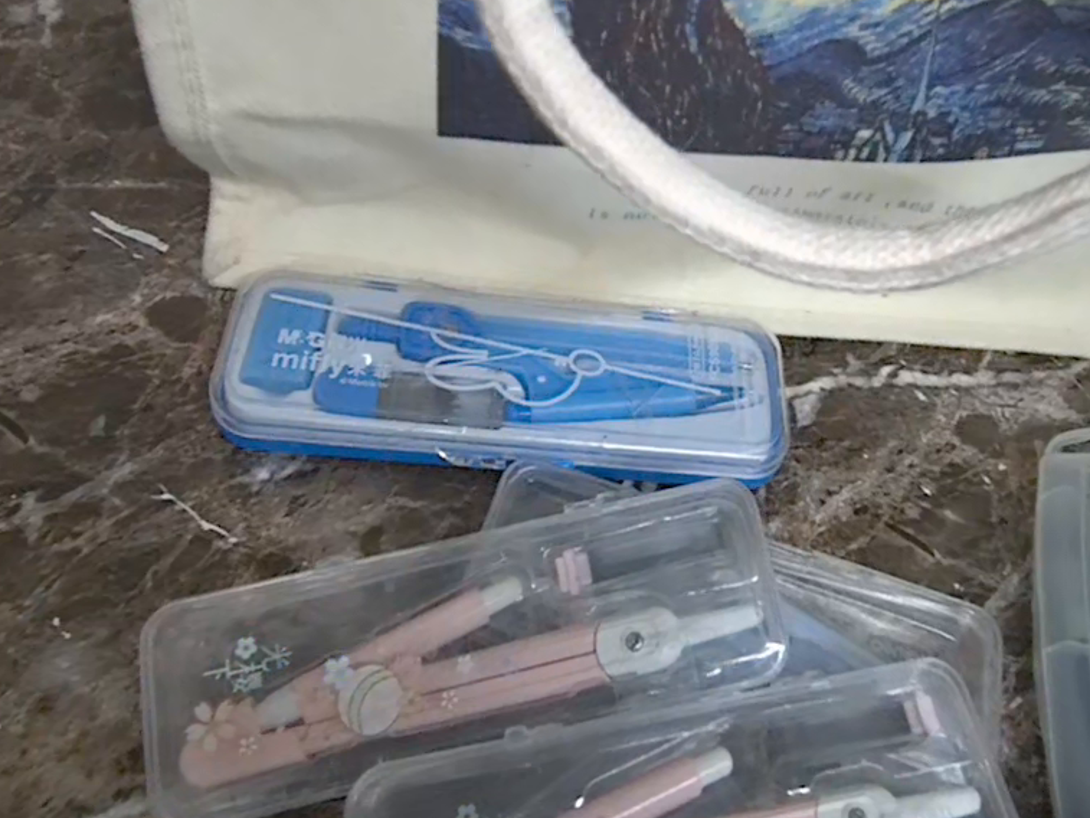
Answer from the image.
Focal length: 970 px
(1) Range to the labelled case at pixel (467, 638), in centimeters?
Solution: The labelled case at pixel (467, 638) appears at a camera distance of 21.4 cm.
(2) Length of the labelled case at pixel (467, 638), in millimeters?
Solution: The true length of the labelled case at pixel (467, 638), not its pixel size, is 137 mm.
